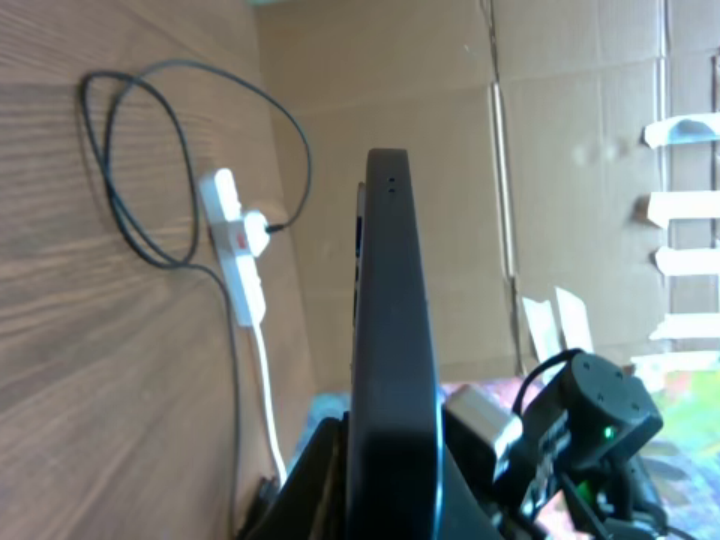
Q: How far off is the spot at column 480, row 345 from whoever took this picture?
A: 104.2 cm
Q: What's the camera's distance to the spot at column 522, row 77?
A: 92.6 cm
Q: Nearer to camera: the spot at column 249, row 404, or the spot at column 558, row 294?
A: The spot at column 249, row 404
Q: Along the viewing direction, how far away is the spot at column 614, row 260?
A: 98.3 cm
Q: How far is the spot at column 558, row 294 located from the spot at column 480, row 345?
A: 19.2 cm
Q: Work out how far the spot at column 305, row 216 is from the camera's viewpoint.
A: 101.6 cm
